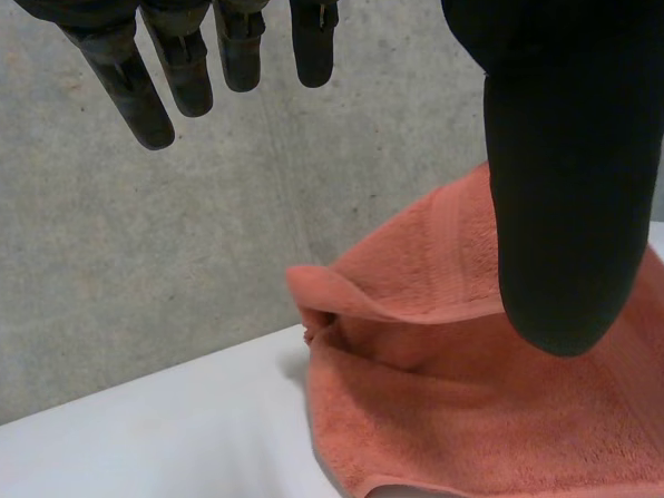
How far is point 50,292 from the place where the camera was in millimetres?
574

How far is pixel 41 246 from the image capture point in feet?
1.851

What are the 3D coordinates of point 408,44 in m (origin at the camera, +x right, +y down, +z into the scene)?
(0.124, -0.334, 0.712)

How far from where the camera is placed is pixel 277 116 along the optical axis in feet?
2.140

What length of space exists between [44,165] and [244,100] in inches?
10.87

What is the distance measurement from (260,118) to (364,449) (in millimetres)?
480

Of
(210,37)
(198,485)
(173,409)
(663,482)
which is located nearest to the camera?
(663,482)

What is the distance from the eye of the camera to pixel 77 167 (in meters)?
0.567

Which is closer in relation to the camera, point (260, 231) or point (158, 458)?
point (158, 458)

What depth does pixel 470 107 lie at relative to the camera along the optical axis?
768 mm

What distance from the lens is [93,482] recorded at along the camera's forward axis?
0.404m

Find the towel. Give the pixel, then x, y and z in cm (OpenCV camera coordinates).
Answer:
[474,404], at (11.9, 13.1, 36.5)

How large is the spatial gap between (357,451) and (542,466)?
0.435 ft

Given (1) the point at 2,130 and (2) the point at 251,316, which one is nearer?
(1) the point at 2,130

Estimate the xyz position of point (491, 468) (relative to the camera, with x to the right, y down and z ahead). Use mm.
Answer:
(113, 155, 306)

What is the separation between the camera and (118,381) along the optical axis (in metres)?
0.617

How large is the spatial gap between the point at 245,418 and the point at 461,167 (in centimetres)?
55.6

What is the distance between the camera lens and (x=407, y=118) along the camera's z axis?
728mm
